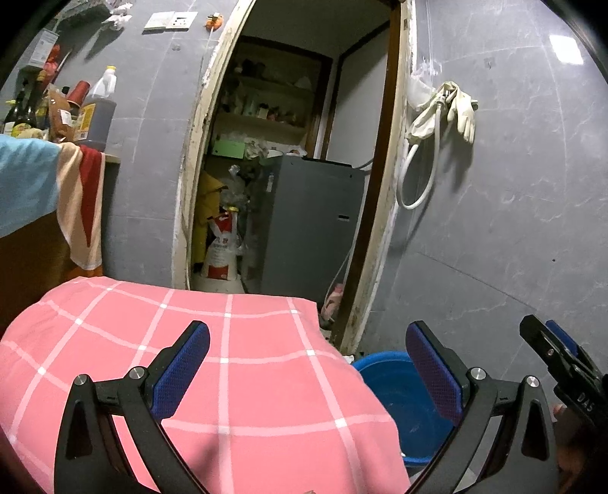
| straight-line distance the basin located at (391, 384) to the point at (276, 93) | 215.2 cm. |
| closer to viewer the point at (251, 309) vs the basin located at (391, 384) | The point at (251, 309). |
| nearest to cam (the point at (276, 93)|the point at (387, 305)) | The point at (387, 305). |
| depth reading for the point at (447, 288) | 70.2 cm. |
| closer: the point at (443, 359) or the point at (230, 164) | The point at (443, 359). |
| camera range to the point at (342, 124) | 153.7 cm. |
